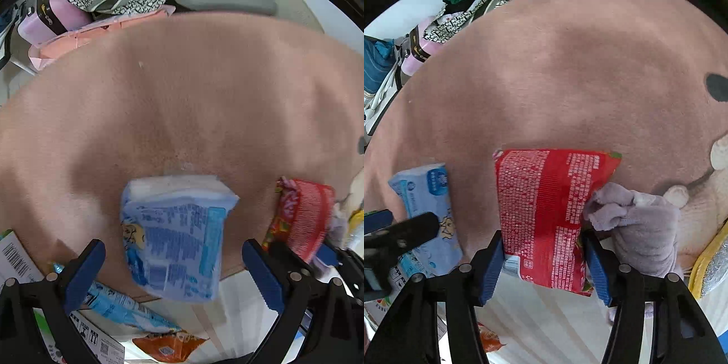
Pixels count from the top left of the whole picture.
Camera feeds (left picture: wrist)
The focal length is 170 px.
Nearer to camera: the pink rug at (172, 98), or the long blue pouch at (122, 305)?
The pink rug is closest.

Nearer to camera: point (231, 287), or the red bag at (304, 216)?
The red bag at (304, 216) is closest.

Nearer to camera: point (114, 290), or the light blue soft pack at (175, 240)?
The light blue soft pack at (175, 240) is closest.

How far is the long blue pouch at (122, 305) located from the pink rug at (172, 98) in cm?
It's about 18.2 cm.

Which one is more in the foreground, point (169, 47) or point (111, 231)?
Point (169, 47) is nearer the lens.

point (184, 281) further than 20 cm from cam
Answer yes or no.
No.

